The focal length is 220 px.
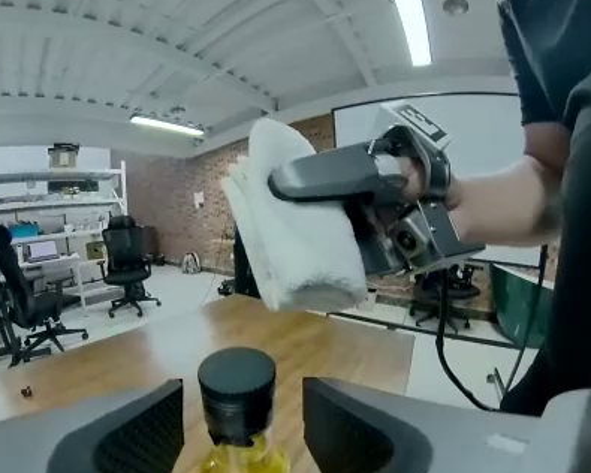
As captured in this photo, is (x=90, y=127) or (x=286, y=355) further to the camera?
(x=90, y=127)

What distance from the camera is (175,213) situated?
4794 millimetres

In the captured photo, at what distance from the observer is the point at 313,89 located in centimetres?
320.2

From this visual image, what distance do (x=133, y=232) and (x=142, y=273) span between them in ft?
2.203

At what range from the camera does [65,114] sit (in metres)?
1.945

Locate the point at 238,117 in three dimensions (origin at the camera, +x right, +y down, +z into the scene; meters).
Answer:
(-0.946, -2.193, 3.871)

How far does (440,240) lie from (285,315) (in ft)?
1.732

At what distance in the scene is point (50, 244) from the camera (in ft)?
5.447

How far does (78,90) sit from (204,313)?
11.518ft

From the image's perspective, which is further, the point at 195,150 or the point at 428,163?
the point at 195,150

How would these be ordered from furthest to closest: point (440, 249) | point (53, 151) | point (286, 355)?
point (53, 151) > point (286, 355) > point (440, 249)

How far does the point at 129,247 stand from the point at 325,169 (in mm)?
3013

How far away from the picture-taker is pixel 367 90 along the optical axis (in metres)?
2.844

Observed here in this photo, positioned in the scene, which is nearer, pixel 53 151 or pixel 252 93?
pixel 53 151

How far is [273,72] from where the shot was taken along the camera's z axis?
2.718 meters

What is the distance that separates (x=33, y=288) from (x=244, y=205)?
2.662m

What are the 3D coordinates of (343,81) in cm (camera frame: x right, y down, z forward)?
(74.3, -218.6, 301.5)

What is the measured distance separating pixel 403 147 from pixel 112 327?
256.3 cm

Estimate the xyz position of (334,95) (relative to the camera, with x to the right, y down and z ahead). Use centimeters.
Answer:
(61.3, -202.1, 310.9)

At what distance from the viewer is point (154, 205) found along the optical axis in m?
5.180

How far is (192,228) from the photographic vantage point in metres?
4.543

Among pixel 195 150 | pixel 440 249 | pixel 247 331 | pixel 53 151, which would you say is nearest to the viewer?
pixel 440 249

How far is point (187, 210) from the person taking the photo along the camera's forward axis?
460.9cm
